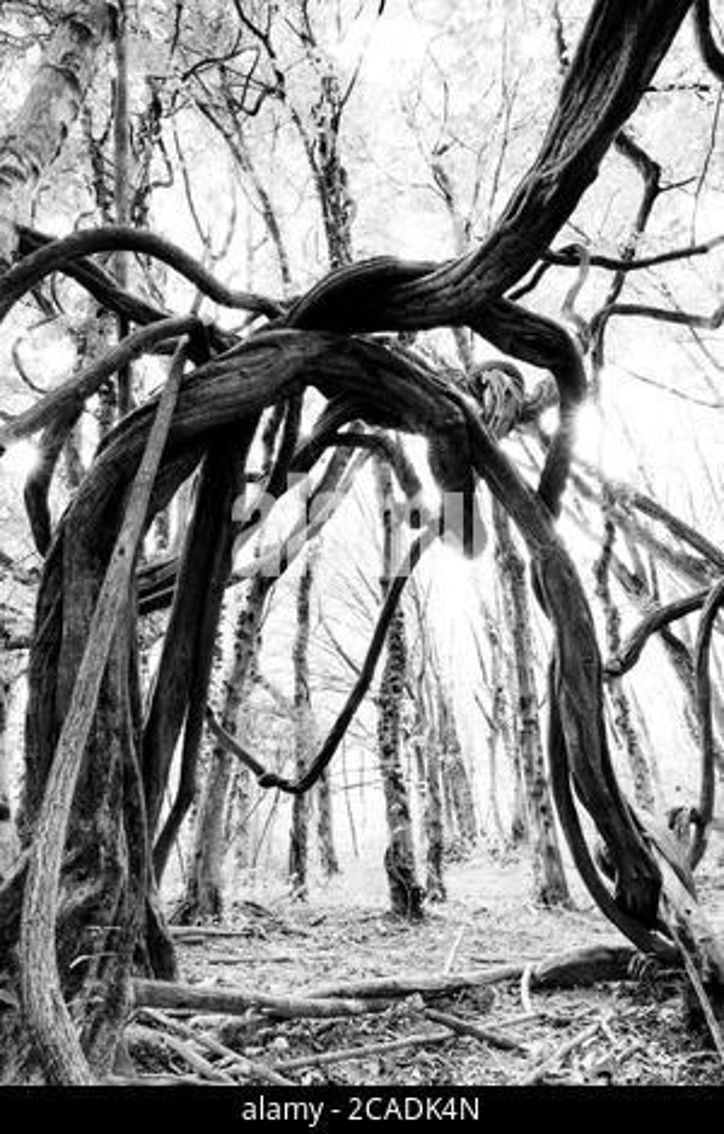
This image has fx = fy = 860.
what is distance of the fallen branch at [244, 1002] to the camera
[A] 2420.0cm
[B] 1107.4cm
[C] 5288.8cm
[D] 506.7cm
[D] 506.7cm
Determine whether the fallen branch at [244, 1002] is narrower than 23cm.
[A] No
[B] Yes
[B] Yes
